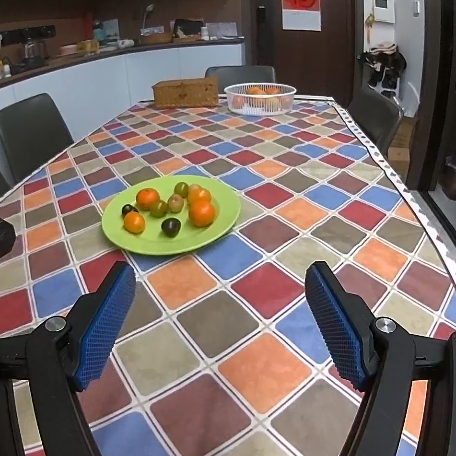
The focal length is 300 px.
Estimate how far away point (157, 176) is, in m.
0.61
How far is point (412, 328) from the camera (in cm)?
24.9
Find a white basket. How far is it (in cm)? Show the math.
Pixel: (243, 103)
Edge pixels: (227, 99), (293, 99)
Span in the image = 293 - 227 = 66 px
True span ≈ 23.0 cm
Distance = focal length * true span / span in the image = 300 * 23.0 / 66 = 104.5 cm
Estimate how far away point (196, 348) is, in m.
0.26
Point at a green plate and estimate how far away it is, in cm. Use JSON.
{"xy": [192, 238], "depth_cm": 40.4}
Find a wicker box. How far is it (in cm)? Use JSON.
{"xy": [180, 92], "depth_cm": 111.0}
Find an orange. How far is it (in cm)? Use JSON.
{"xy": [201, 212], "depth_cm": 42.5}
